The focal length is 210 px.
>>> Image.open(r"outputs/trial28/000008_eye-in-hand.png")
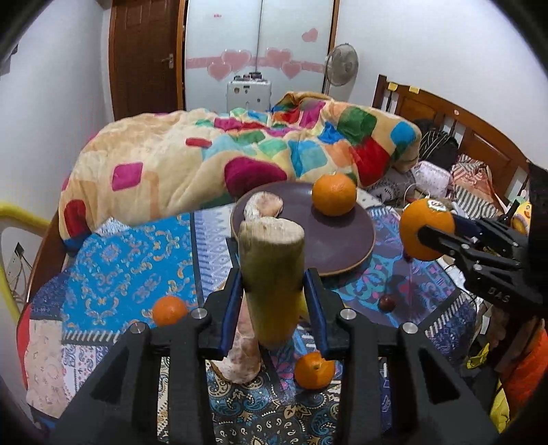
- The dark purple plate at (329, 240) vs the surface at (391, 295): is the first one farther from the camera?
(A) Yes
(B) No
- A
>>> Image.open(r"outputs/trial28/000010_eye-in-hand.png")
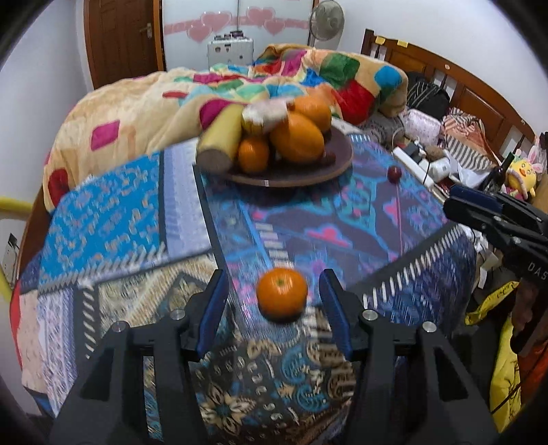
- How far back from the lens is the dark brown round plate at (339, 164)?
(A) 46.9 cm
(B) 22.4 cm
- B
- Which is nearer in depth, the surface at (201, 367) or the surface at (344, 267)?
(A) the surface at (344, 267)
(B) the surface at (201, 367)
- B
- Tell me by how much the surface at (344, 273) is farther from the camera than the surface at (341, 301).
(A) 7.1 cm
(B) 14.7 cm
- A
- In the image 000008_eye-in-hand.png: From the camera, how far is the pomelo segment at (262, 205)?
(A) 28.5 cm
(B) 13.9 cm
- A
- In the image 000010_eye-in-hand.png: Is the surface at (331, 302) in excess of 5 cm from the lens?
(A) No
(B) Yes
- B
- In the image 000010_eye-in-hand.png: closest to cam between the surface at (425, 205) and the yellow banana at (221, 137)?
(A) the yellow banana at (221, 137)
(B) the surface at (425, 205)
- A
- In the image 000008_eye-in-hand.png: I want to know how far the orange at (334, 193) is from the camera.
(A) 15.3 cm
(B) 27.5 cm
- B
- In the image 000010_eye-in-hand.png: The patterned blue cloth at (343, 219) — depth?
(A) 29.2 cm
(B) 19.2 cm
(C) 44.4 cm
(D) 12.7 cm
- B
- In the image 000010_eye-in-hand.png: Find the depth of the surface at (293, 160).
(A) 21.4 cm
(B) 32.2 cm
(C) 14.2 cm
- A
